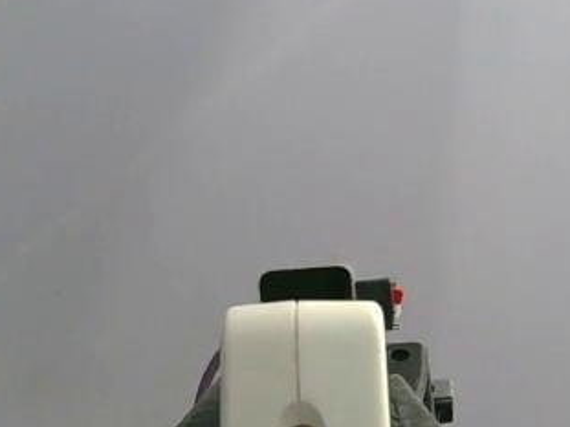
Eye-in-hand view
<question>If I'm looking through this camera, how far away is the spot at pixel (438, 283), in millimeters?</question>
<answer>765 millimeters</answer>
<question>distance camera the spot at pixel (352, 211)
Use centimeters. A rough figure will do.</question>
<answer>79 centimeters</answer>
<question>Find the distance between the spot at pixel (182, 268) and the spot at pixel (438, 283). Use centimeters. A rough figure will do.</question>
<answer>26 centimeters</answer>
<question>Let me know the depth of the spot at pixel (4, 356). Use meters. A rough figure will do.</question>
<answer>0.85 meters</answer>
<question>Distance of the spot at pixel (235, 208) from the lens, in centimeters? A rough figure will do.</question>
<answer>81 centimeters</answer>
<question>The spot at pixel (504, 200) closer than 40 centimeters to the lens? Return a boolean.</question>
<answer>false</answer>
